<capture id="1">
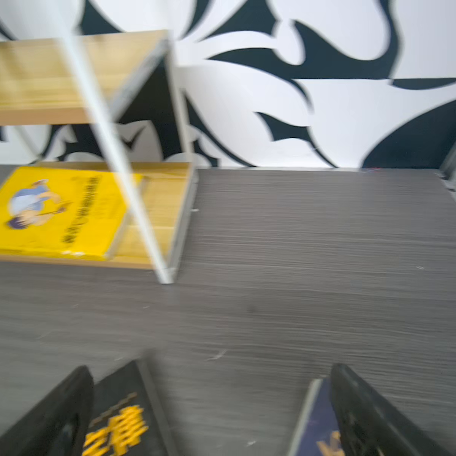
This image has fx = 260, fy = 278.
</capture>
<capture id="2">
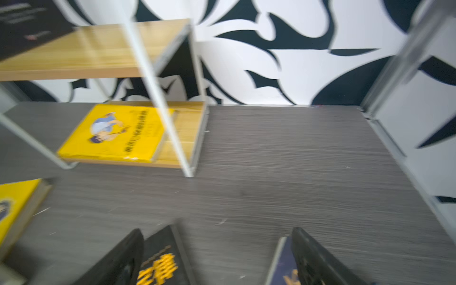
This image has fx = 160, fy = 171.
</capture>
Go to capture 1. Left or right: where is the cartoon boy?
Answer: left
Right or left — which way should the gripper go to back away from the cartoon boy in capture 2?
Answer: right
